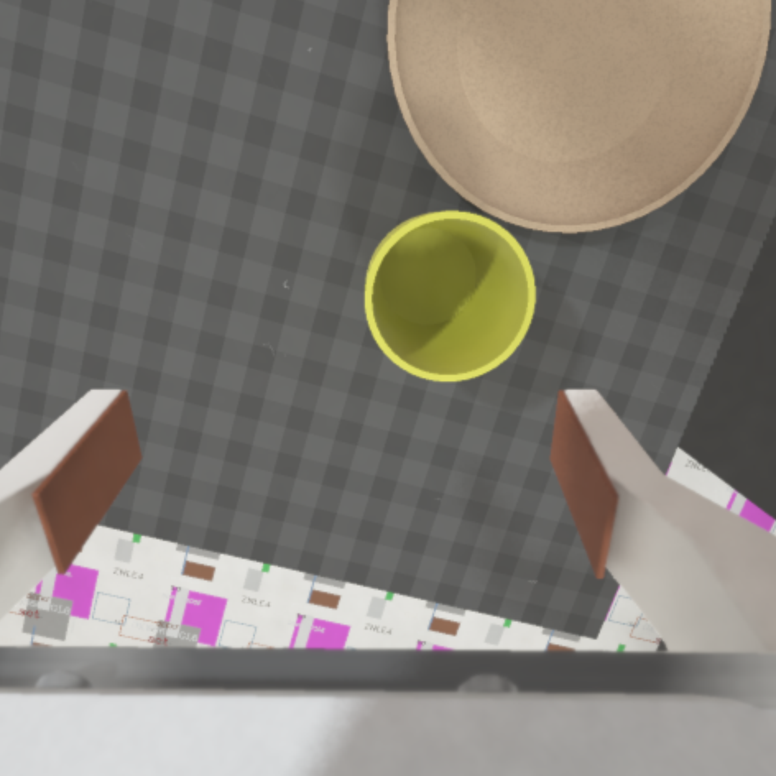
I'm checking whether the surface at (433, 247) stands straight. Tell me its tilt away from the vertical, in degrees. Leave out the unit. 90
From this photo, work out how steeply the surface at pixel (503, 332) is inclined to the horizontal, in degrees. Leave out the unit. 89
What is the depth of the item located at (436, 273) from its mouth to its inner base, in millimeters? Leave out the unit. 70
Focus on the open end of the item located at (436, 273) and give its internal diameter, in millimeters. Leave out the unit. 55
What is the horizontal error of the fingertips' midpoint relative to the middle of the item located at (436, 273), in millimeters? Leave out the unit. 35
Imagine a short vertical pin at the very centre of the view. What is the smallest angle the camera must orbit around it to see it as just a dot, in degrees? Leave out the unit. 17
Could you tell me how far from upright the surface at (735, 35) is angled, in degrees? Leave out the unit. 58
